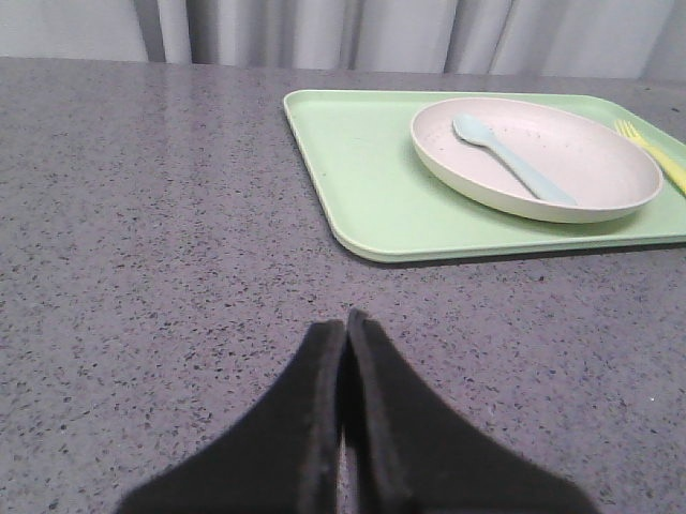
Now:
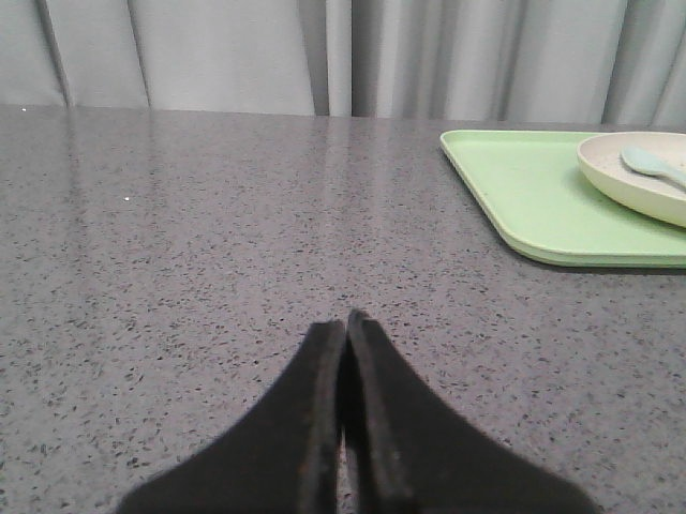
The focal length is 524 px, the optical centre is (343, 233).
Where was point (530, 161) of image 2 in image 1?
[371, 126]
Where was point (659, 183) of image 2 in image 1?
[483, 155]
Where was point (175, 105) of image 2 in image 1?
out of view
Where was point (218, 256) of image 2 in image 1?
[21, 282]
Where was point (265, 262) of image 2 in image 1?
[78, 286]
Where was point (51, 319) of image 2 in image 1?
out of view
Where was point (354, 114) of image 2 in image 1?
[194, 59]
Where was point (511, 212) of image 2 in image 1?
[347, 197]
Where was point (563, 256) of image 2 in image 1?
[386, 256]
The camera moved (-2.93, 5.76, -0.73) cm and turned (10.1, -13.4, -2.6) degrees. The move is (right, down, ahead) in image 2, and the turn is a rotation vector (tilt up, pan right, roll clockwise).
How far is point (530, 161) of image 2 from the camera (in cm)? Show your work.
Same point in image 1: (371, 126)
Lens distortion: small
With the camera's turn undone = (371, 126) rotated by (-10.1, 13.4, 2.6) degrees = (499, 222)
Disparity in y = 222 − 161 = 61 px
Pixels from centre = 222 − 233 = -11 px
Depth = (focal length × move down − pixels from centre × move ahead) / disparity = (524 × 5.76 − (-11) × (-0.73)) / 61 = (3018.24 − 8.03) / 61 = 3010.21 / 61 = 49.3 cm
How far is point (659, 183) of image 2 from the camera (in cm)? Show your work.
Same point in image 1: (483, 155)
Lens distortion: small
With the camera's turn undone = (483, 155) rotated by (-10.1, 13.4, 2.6) degrees = (625, 255)
Disparity in y = 255 − 183 = 72 px
Pixels from centre = 255 − 233 = 22 px
Depth = (focal length × move down − pixels from centre × move ahead) / disparity = (524 × 5.76 − 22 × (-0.73)) / 72 = (3018.24 − (-16.06)) / 72 = 3034.3 / 72 = 42.1 cm
